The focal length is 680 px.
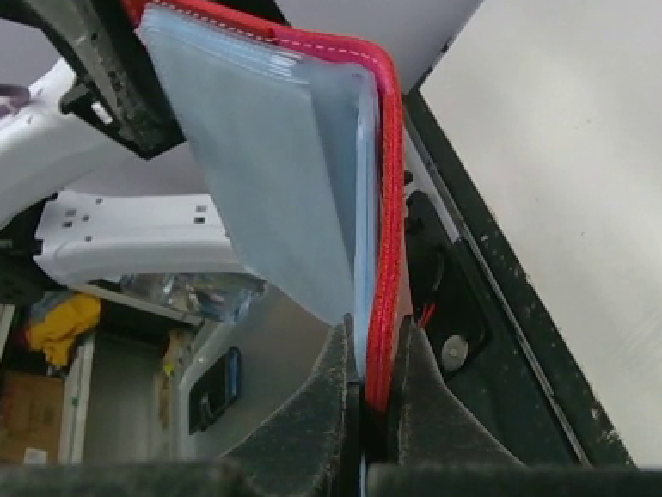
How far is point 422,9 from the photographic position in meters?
0.735

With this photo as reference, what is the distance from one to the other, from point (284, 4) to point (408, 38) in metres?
0.142

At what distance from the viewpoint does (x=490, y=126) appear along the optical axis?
0.594 m

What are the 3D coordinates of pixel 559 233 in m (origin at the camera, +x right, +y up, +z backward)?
(0.168, 0.011, -0.479)

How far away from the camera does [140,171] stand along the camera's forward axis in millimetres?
807

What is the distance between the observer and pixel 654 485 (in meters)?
0.032

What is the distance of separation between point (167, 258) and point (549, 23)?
37.6cm

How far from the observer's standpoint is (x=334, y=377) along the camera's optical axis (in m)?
0.110

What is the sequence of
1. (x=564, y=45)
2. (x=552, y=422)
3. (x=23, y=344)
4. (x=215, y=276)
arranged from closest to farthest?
(x=552, y=422) → (x=564, y=45) → (x=215, y=276) → (x=23, y=344)

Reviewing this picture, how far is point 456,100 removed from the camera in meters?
0.657

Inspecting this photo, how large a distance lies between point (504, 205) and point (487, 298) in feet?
0.260

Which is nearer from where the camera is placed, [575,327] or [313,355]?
[575,327]

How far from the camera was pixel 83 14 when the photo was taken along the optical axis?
8.23 inches

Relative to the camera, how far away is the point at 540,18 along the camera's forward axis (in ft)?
1.910

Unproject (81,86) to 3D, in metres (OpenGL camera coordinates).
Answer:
(-0.136, 0.089, -0.390)

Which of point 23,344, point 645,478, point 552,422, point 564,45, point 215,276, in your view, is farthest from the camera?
point 23,344

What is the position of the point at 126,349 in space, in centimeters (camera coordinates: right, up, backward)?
(-82.6, -41.4, -287.1)

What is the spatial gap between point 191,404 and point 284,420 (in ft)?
2.873

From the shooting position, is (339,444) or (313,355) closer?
(339,444)

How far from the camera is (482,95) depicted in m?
0.620

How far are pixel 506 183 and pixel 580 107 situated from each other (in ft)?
0.282

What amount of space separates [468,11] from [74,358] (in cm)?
231.1

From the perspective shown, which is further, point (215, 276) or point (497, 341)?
point (215, 276)
